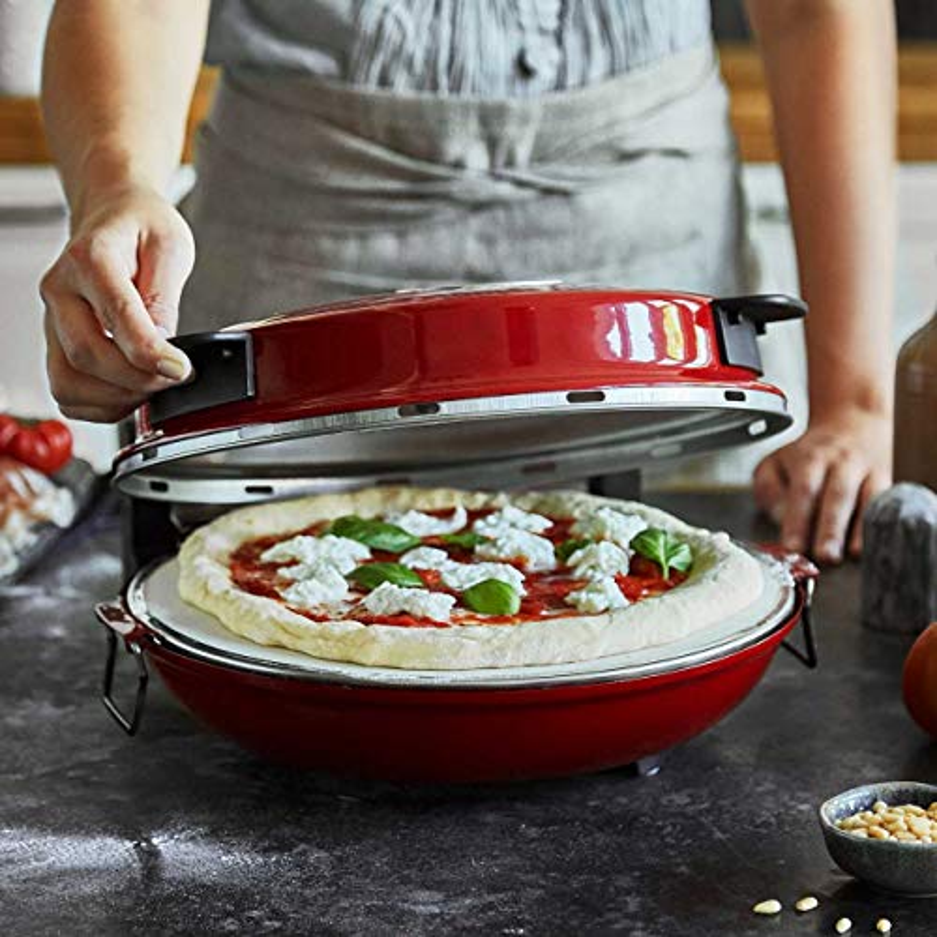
Q: Pick the nearer of the gray apron and the pizza crust. Answer in a sentence.
A: The pizza crust is closer to the camera.
Q: What's the overall length of the red pizza oven lid? [cm] Tell me briefly.
A: 32.5 cm.
Q: Distance of the red pizza oven lid from the lens? [cm] Tell me briefly.
A: Approximately 115.0 cm.
Q: How long is the tomato sauce from one end to the other? [cm] Tell me briefly.
A: Probably 23.1 cm.
